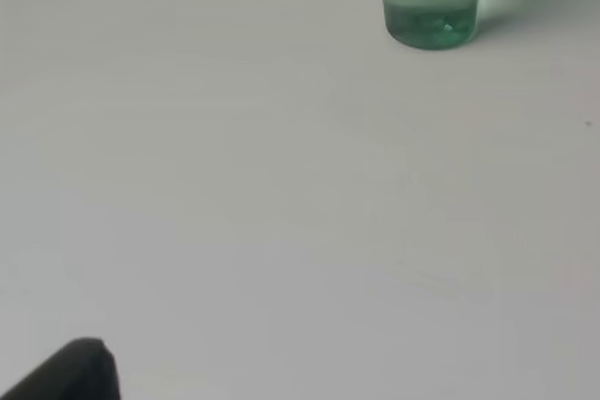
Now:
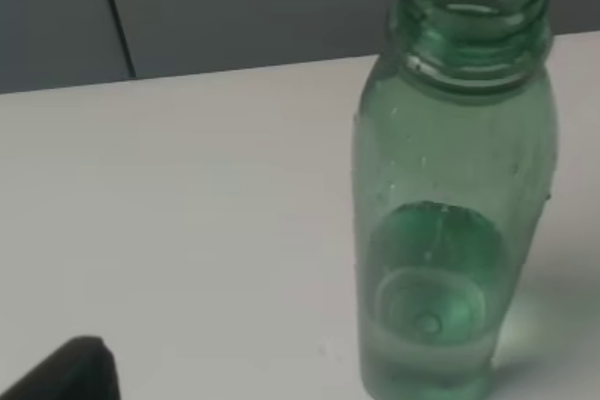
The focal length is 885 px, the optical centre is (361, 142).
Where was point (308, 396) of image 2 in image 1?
[346, 46]
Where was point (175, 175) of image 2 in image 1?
out of view
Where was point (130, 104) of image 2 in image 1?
out of view
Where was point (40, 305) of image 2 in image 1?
[146, 9]
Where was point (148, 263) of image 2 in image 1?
out of view
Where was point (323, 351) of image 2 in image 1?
[355, 21]
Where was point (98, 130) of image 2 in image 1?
out of view
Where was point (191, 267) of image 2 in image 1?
out of view
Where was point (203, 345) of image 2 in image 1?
[267, 24]
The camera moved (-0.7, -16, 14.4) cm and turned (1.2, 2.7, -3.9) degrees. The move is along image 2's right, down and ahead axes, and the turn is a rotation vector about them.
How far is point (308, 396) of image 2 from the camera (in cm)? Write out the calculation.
Same point in image 1: (346, 46)
Lens distortion: small
With the camera's turn undone = (346, 46) rotated by (-1.2, -2.7, 3.9) degrees = (310, 62)
Parallax in y = 62 - 396 = -334 px
Pixels from centre = 62 - 142 = -80 px
Depth = (focal length * move down - pixels from centre * move ahead) / parallax = (885 * (-16) - (-80) * 14.4) / (-334) = (-14160 - (-1152)) / (-334) = -13008 / (-334) = 38.9 cm
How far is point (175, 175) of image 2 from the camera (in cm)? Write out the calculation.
Same point in image 1: out of view, so can't triangulate
Depth by eye ~ 47.8 cm
